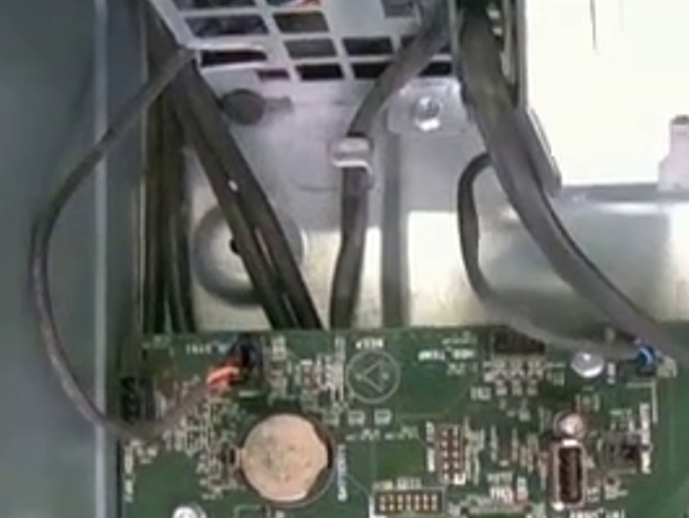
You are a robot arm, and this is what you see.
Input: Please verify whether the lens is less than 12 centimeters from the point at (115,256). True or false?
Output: False
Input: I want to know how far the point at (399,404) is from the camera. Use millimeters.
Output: Around 241 millimeters.
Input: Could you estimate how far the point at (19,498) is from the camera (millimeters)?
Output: I'd say 201 millimeters.
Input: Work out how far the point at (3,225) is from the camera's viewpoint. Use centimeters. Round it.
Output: It's 20 centimeters away.
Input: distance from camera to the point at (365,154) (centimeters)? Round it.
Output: About 27 centimeters.
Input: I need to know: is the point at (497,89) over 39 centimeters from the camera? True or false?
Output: False
